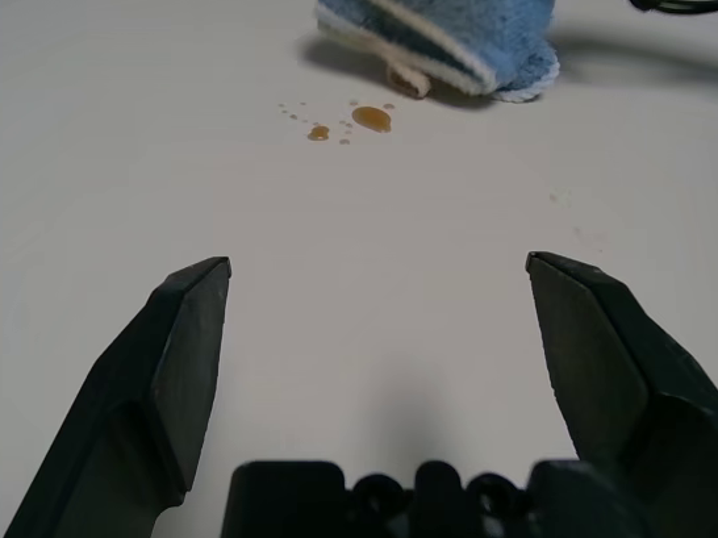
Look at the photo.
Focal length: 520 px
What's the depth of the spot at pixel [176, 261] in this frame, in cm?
Around 22.9 cm
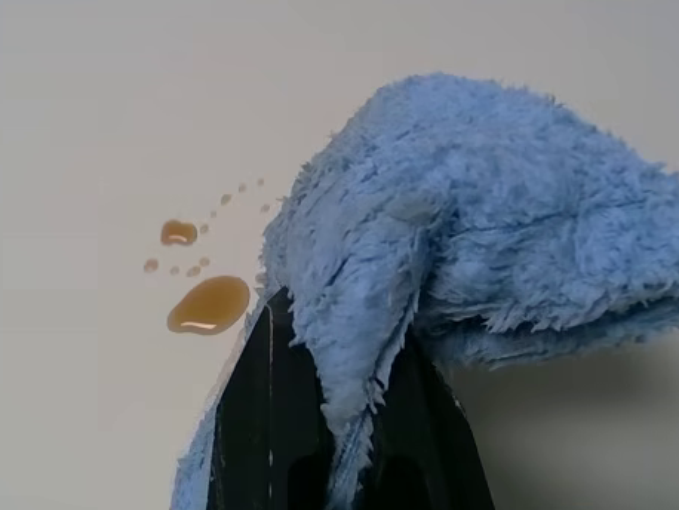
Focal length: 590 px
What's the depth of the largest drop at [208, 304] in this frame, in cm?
Around 21.5 cm
